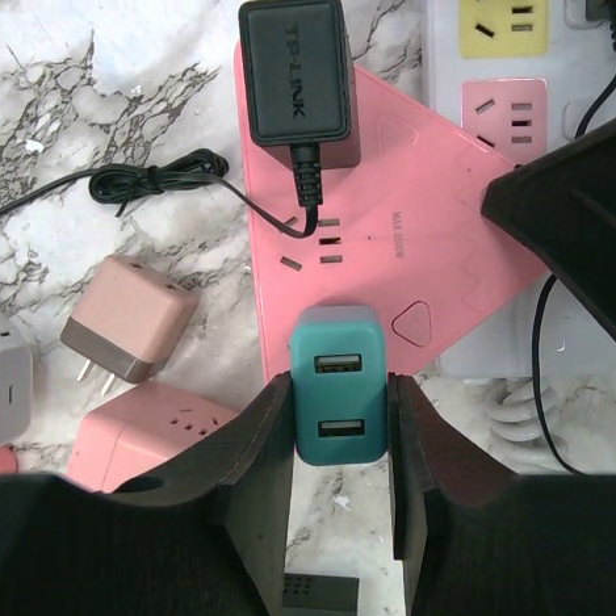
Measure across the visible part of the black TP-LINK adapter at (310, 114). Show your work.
Real size ≈ 2.8 cm
Edges: (250, 121), (356, 110)
Apparent size = sqrt((356 - 250)^2 + (121 - 110)^2) = 107 px
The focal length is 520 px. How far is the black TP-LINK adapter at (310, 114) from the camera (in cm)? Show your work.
Depth = focal length * real size / apparent size = 520 * 2.8 / 107 = 13.6 cm
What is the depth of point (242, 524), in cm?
7.1
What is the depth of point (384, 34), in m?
0.23
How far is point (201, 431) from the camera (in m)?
0.22
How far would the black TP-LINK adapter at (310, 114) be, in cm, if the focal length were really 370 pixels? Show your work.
Depth = focal length * real size / apparent size = 370 * 2.8 / 107 = 9.7 cm
